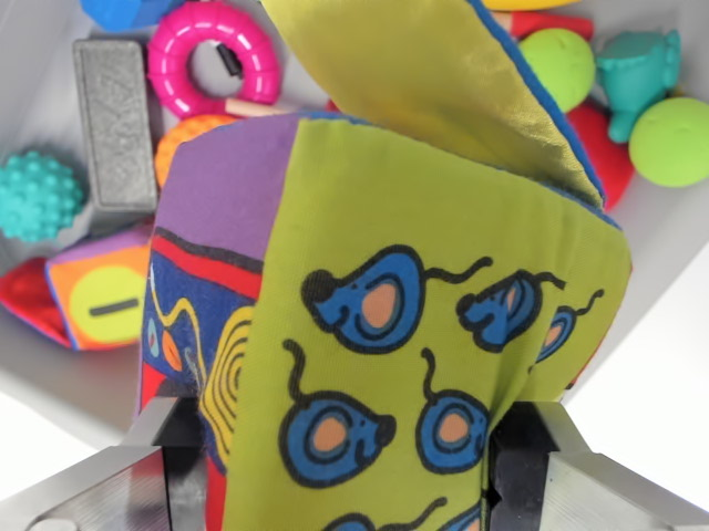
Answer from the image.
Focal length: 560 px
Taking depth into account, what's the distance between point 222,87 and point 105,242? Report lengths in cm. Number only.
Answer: 14.9
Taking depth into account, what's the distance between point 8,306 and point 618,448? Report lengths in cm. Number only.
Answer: 53.8
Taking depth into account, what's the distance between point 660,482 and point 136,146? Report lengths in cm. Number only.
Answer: 56.0
